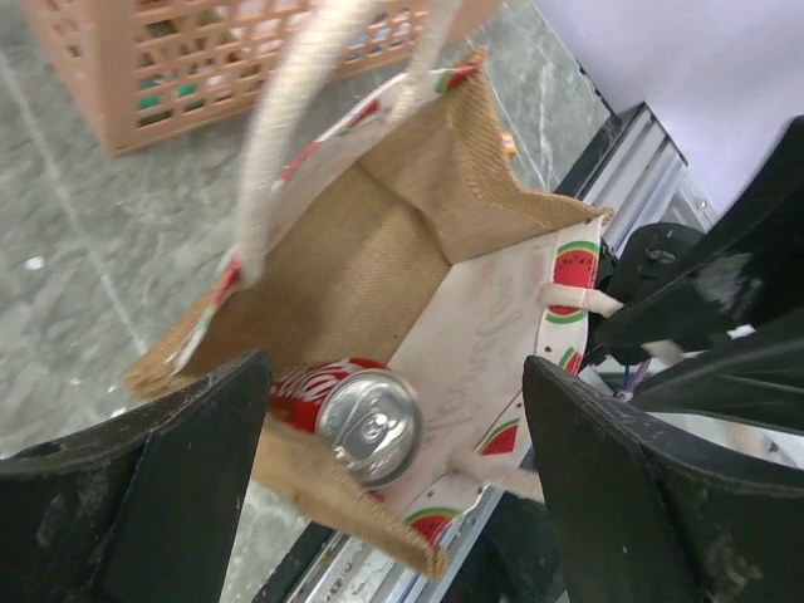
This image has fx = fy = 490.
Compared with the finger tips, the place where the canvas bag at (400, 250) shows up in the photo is higher.
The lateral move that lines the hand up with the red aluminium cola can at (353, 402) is 2 centimetres to the left.
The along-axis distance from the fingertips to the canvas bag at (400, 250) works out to 19 centimetres.
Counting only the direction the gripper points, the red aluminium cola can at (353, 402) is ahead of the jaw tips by 3 centimetres.
